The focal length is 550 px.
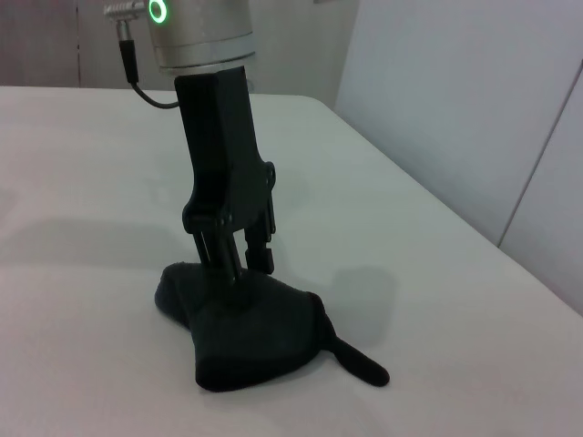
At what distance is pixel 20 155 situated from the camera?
1.696 feet

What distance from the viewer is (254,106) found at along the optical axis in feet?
2.479

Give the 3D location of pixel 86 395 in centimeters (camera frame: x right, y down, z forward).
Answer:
(-11.7, 9.8, 31.0)

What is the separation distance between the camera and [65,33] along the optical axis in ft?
5.741

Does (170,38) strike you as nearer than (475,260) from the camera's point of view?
Yes

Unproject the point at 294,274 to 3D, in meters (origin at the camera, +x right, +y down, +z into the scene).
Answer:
(-0.002, 0.044, 0.447)

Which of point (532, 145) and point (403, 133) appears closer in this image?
point (532, 145)

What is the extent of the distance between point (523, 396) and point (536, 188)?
23.7 cm

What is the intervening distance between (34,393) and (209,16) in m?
0.223

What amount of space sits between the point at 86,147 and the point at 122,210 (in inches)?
4.85

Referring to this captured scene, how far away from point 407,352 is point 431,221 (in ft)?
0.697

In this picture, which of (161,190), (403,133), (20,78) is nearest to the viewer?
(161,190)

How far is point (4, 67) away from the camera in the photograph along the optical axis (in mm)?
1719

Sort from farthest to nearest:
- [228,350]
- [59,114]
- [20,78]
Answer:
[20,78] > [59,114] > [228,350]

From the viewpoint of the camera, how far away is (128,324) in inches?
14.28

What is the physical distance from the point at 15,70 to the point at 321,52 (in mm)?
1164

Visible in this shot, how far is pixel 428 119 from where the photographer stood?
677 mm

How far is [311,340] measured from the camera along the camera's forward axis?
0.362 meters

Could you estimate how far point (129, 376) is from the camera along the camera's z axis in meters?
0.327

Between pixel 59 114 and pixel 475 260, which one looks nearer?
pixel 475 260

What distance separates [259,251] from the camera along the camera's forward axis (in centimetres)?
39.7

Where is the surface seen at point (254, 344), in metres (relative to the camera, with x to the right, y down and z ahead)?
(-0.026, 0.076, 0.338)

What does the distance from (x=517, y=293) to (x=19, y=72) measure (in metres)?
1.731
